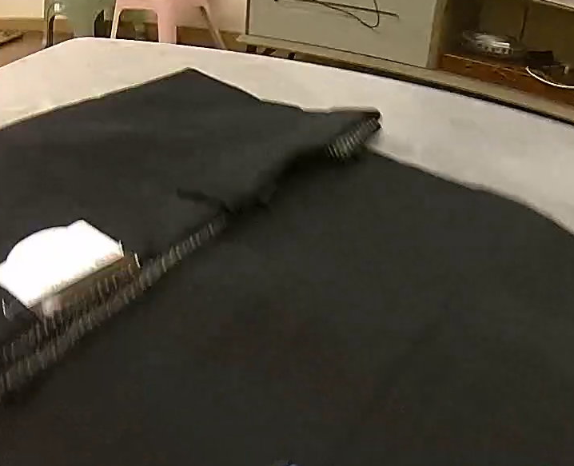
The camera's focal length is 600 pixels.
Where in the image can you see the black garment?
(425, 319)

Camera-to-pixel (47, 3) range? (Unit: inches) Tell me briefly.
The scene depth at pixel (47, 3) is 87.9 in.

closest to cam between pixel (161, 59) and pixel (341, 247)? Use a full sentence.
Of pixel (161, 59) and pixel (341, 247), the lower depth value goes to pixel (341, 247).

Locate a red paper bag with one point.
There isn't a red paper bag in this view.

